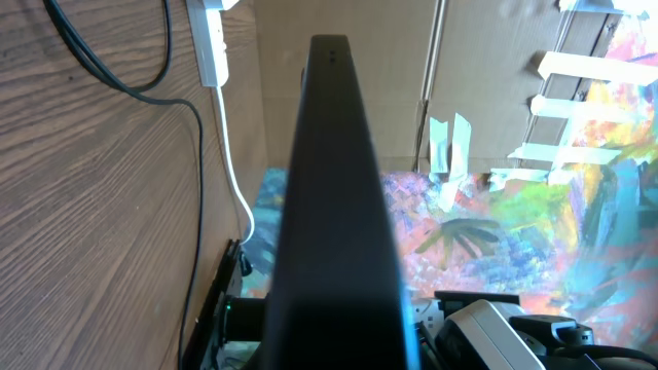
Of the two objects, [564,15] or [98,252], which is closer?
[98,252]

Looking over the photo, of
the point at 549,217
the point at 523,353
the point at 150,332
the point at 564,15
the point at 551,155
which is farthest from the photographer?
the point at 549,217

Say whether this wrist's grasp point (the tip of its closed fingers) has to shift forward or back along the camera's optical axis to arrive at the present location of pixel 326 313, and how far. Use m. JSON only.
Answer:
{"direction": "back", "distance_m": 0.049}

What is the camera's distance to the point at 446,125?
94.9 cm

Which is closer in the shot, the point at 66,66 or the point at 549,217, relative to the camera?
the point at 66,66

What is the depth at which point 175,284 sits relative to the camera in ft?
1.322

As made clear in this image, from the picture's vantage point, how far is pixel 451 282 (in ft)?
4.192

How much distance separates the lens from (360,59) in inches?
33.70

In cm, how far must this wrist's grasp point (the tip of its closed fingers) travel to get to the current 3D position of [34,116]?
22.7

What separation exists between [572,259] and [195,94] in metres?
1.379

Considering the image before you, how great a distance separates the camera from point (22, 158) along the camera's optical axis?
0.650 feet

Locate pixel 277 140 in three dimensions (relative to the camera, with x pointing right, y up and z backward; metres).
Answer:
(-0.154, 0.132, -0.973)

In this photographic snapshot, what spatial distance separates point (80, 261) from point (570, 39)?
3.505ft

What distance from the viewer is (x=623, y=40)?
0.836m

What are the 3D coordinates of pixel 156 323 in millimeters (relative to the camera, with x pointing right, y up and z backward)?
(-188, -149, -360)

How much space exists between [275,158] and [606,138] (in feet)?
3.222

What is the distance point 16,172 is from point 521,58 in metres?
0.998

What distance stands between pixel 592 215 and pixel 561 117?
0.418m

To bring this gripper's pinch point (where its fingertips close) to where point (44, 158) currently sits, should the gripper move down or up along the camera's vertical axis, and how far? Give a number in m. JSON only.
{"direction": "up", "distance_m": 0.051}

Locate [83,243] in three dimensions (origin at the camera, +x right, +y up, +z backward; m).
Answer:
(-0.186, -0.043, -0.249)

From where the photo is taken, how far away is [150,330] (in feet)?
1.142

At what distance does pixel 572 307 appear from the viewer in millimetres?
1353

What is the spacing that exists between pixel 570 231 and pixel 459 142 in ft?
1.877

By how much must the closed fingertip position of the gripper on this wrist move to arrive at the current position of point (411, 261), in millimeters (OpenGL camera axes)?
(299, -243, -1122)

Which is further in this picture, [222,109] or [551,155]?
[551,155]

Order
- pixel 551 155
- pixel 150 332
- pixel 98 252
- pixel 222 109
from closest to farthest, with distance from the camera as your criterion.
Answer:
pixel 98 252 → pixel 150 332 → pixel 222 109 → pixel 551 155

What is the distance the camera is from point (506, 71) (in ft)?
2.857
